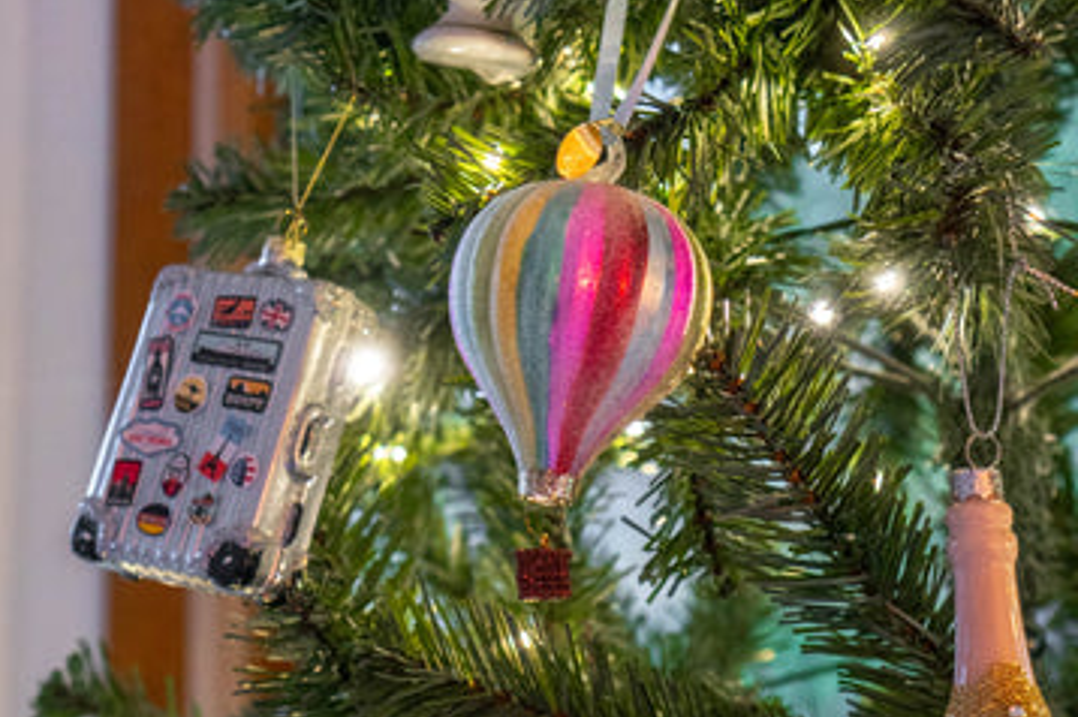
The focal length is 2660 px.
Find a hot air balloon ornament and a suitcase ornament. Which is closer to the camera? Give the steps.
Hot air balloon ornament: at (576, 326), depth ≈ 66.8 cm
Suitcase ornament: at (224, 429), depth ≈ 75.0 cm
Depths: 66.8 < 75.0
Closer to the camera: hot air balloon ornament
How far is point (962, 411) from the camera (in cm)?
80.6
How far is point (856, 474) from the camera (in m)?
0.71
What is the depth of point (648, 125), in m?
0.73
